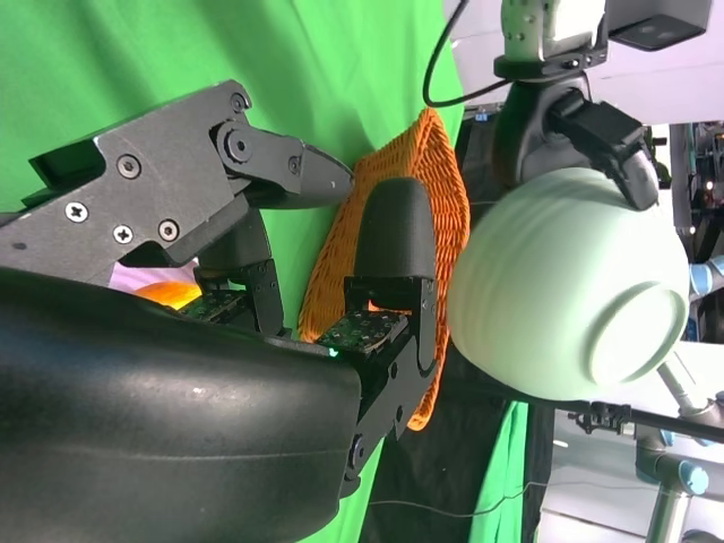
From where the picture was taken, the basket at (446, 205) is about fifty-four centimetres away.
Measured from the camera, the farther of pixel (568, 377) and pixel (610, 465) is pixel (610, 465).
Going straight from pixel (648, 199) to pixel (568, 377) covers fourteen centimetres.
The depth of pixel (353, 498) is forty-eight centimetres.
